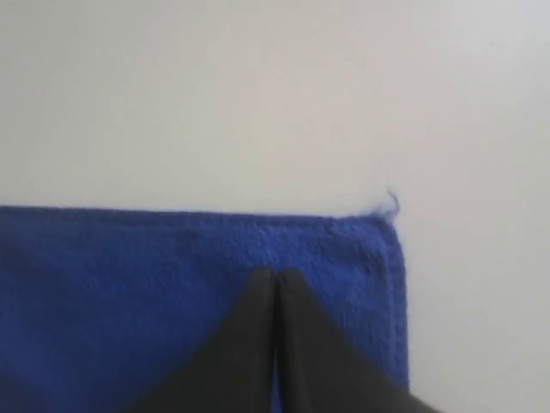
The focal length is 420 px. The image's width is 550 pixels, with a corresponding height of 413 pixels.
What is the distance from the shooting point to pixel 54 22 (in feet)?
0.54

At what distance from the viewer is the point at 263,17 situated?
15.7 cm

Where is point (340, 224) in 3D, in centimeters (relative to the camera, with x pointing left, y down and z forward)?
(-2.3, 1.2, 14.4)

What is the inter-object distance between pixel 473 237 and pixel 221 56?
10.9 cm

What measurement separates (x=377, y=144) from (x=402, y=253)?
38 millimetres

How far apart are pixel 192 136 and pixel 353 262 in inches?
2.87

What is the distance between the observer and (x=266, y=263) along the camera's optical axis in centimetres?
14.3

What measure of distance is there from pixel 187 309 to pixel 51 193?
0.07m

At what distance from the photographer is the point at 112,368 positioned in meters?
0.15

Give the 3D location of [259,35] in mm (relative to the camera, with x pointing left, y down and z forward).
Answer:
(5, -56, 156)

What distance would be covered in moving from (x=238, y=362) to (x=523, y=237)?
0.11m

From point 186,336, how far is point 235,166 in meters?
0.06

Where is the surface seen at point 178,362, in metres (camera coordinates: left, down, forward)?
(0.033, 0.059, 0.145)

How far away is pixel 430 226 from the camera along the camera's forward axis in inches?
5.70

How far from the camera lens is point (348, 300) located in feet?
0.46

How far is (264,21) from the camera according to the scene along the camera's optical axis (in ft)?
0.51

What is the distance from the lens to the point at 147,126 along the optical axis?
157 millimetres

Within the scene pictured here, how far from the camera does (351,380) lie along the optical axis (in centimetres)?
6.8
